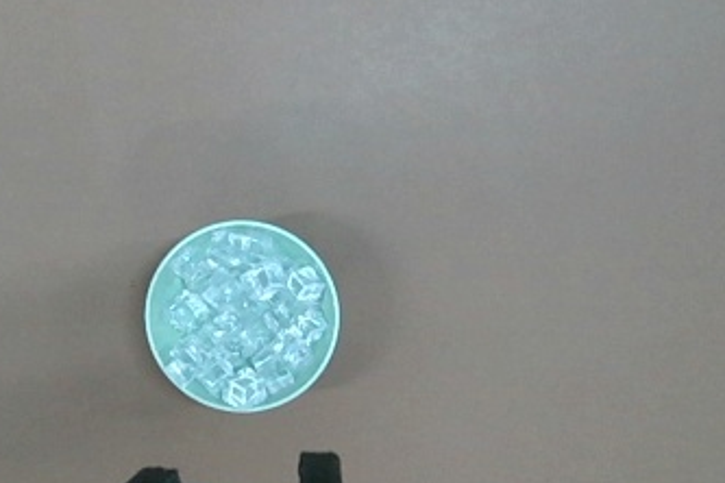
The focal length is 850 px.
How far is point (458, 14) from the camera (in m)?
0.61
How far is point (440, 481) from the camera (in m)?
0.64
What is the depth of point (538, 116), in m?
0.62
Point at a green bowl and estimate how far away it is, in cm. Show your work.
Position in the image: (292, 249)
Edge pixels: (146, 316), (338, 316)
Size in pixels = 338 - 146 = 192 px
Physical size ≈ 13.5 cm
Distance = focal length * physical size / size in pixels = 850 * 13.5 / 192 = 59.8 cm
